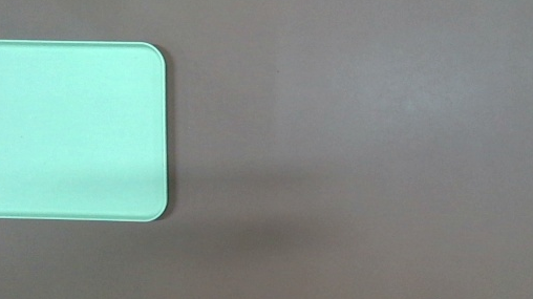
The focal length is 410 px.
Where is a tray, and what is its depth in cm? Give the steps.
Position in the image: (78, 107)
Endpoints: (78, 42), (78, 218)
Size in pixels = 218 - 42 = 176 px
True size ≈ 26.4 cm
Distance = focal length · true size / size in pixels = 410 · 26.4 / 176 = 61.5 cm
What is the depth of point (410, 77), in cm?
58.6
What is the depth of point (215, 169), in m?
0.606
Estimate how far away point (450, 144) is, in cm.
59.4
